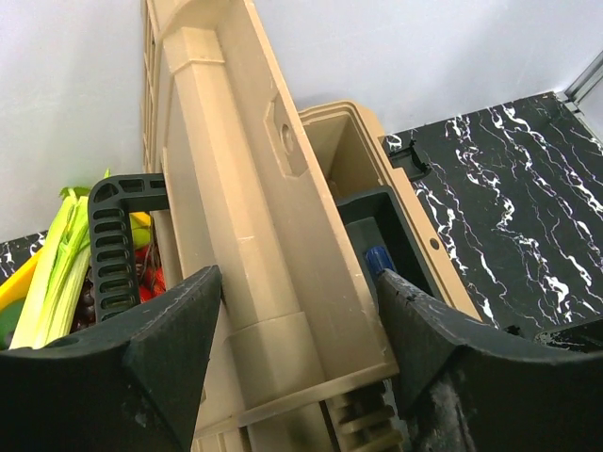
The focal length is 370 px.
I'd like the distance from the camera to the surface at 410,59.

around 20.8 inches

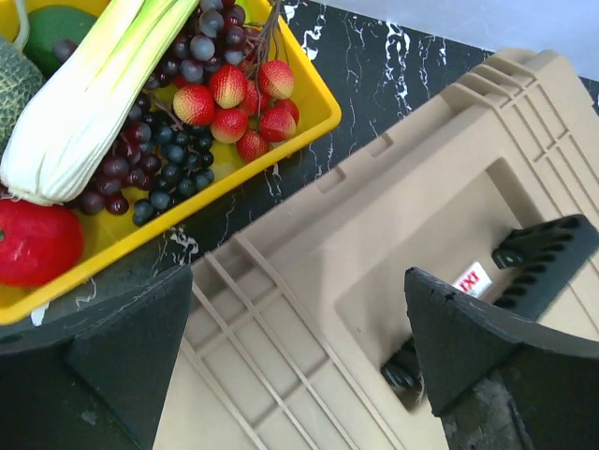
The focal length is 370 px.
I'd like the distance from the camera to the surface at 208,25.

around 12.0 inches

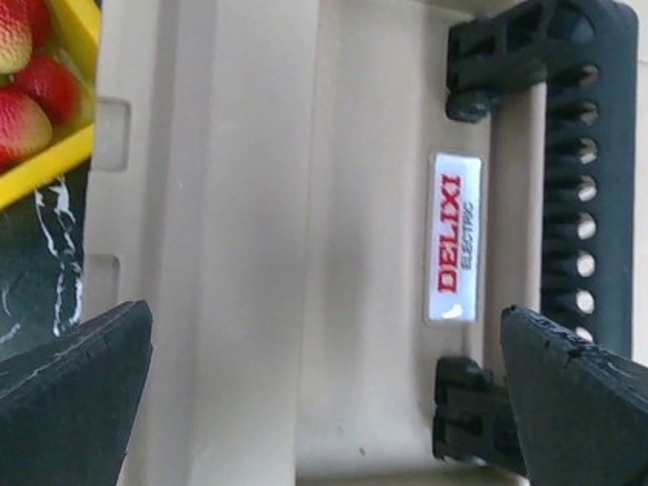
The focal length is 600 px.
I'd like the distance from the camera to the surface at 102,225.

around 7.3 inches

